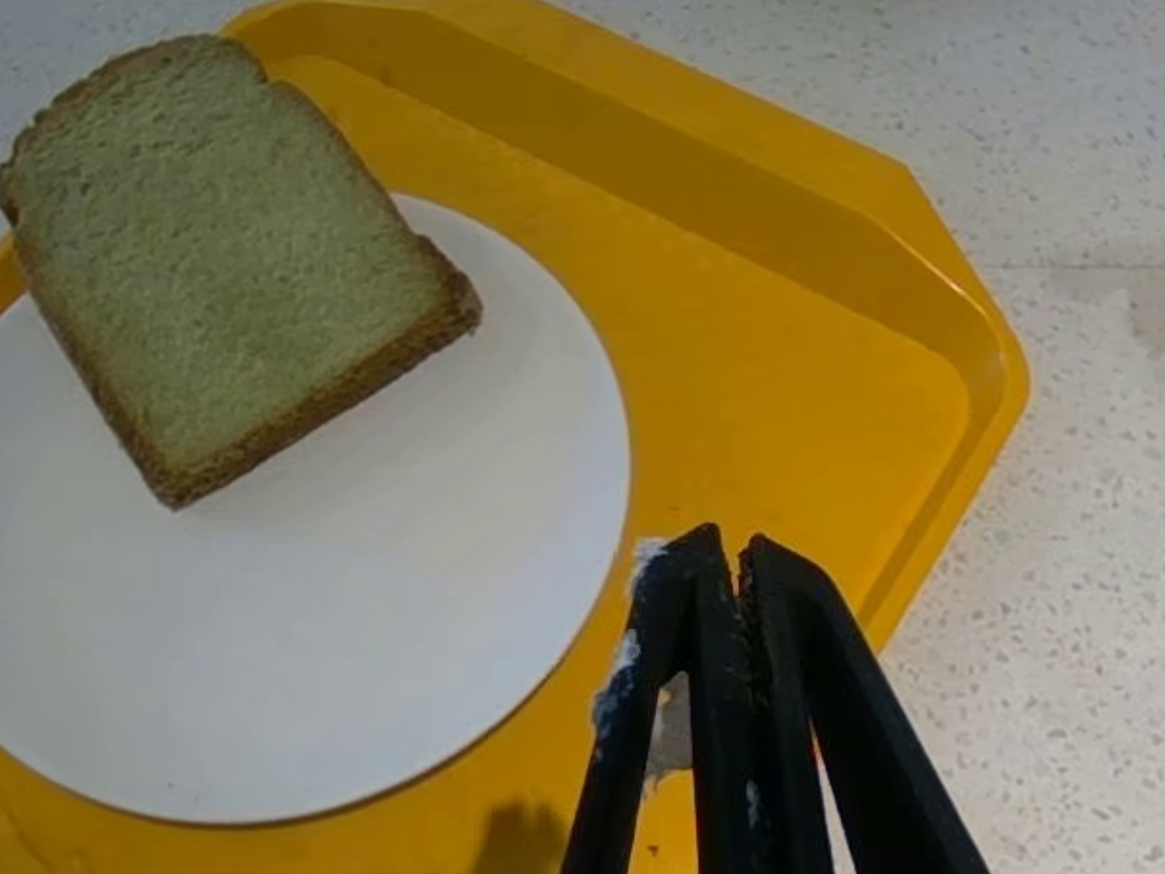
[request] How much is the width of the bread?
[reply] Close to 10.1 cm.
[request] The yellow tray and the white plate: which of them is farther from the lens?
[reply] The farther one is the yellow tray.
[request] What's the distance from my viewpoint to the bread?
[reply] Roughly 35.9 cm from the viewpoint.
